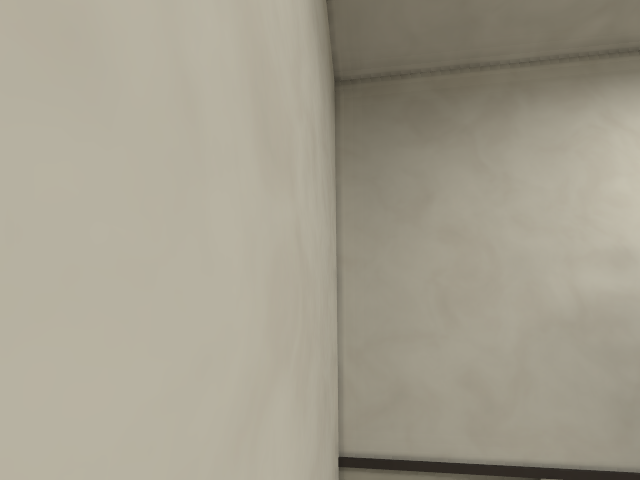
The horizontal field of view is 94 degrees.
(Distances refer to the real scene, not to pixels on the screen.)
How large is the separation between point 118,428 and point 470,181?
2394 mm

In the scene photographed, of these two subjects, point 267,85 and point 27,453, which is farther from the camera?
point 267,85

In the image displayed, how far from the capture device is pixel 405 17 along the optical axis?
212.8 centimetres

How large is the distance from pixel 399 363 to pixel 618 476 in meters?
1.16

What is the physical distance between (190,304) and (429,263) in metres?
1.95

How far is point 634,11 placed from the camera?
2080 millimetres

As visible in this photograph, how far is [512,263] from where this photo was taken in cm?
195.5

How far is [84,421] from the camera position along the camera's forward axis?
0.538 ft

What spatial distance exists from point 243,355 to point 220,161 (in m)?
0.24

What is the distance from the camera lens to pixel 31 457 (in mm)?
137

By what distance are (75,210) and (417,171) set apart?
232.1 centimetres

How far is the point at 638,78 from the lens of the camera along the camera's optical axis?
227.4cm

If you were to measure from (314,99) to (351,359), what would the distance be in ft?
4.92

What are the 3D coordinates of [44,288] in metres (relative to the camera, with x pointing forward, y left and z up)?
(0.146, 0.133, -0.023)

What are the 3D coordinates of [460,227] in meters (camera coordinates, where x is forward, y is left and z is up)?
(2.076, -0.971, 0.086)

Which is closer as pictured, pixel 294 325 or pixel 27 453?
pixel 27 453

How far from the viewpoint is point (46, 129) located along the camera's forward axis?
14.9 centimetres

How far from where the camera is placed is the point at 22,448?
0.439 ft

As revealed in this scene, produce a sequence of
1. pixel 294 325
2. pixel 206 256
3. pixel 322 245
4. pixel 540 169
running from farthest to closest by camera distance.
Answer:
pixel 540 169, pixel 322 245, pixel 294 325, pixel 206 256

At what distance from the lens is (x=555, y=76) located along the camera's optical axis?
2.37 metres

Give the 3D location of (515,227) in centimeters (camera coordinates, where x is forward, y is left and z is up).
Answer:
(202.8, -131.9, 8.4)

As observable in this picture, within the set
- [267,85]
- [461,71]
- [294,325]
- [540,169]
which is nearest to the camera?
[267,85]
